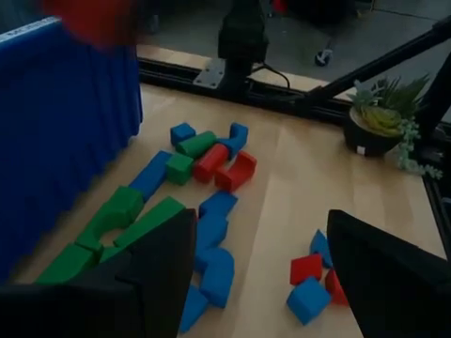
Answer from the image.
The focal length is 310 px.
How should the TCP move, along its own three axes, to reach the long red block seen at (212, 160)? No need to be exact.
5 cm to the left; 8 cm down; 32 cm forward
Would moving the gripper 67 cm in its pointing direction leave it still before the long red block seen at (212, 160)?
nope
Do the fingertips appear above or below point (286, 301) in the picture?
above
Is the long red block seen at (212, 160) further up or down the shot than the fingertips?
up
